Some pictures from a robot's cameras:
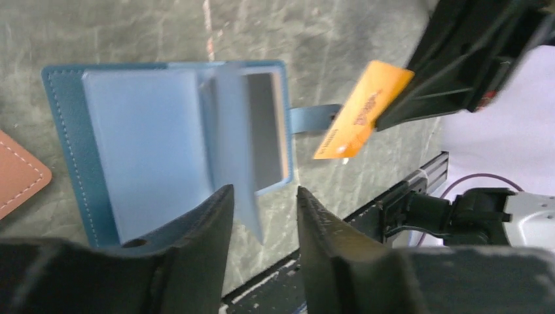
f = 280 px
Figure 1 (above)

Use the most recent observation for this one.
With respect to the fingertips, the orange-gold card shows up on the right side of the frame.
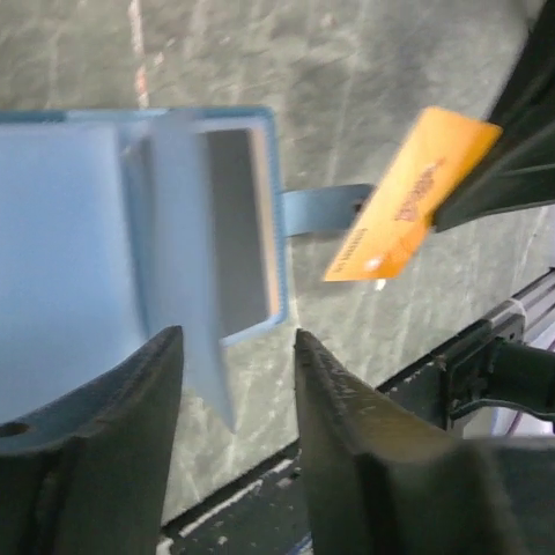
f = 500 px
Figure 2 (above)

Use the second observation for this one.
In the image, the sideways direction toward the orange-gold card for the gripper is right.
